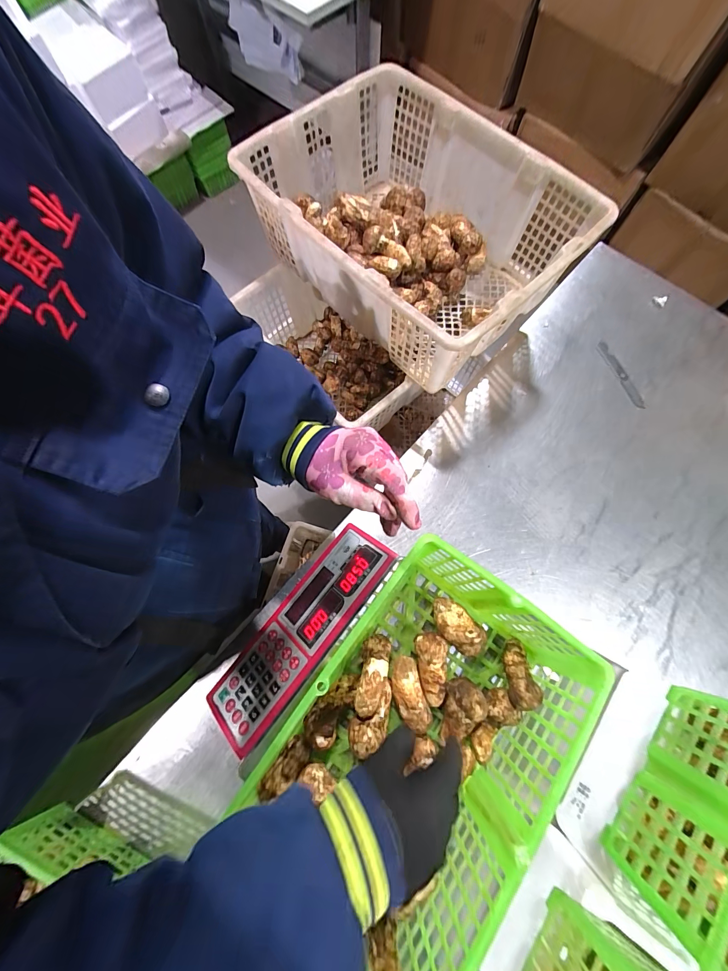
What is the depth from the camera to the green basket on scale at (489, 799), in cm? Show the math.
Edges: (612, 667), (401, 970)
Physical size parallel to the image plane: about 35.9 cm
Apparent size = sqrt((612 - 401)^2 + (970 - 667)^2) = 369 px
Focal length: about 340 px
Distance = focal length * physical size / apparent size = 340 * 35.9 / 369 = 33.1 cm
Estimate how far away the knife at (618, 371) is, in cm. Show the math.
Edges: (599, 342), (643, 409)
Physical size parallel to the image plane: about 15.1 cm
Apparent size = sqrt((643 - 599)^2 + (409 - 342)^2) = 80 px
Distance = focal length * physical size / apparent size = 340 * 15.1 / 80 = 64.2 cm
